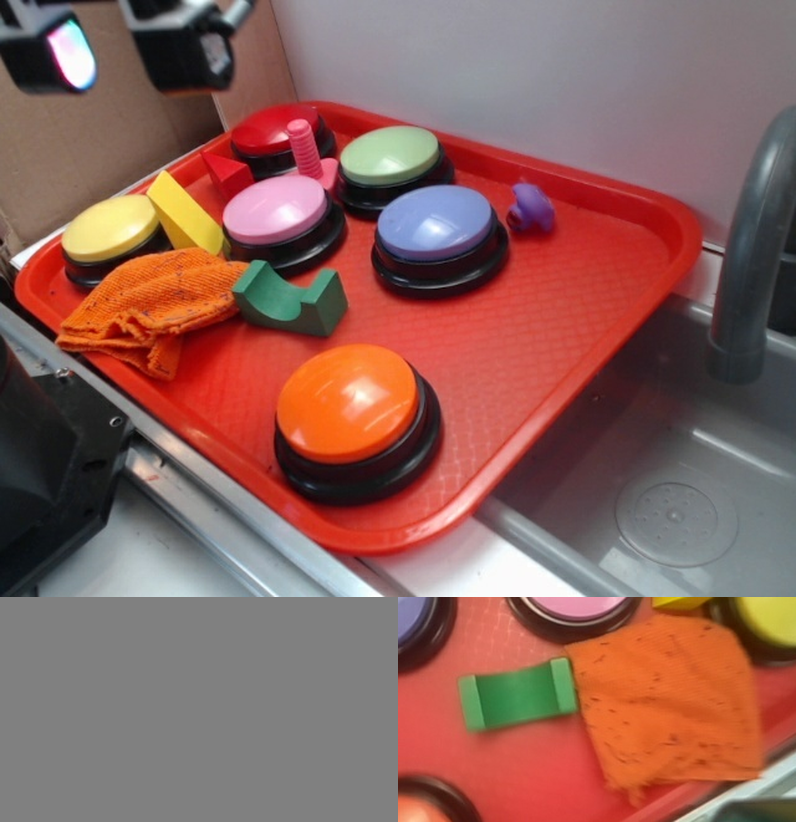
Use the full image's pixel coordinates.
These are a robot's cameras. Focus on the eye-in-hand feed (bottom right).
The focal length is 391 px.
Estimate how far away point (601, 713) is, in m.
0.22
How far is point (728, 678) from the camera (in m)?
0.21
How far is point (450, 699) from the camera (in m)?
0.23
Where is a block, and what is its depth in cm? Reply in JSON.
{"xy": [518, 694], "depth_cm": 22.1}
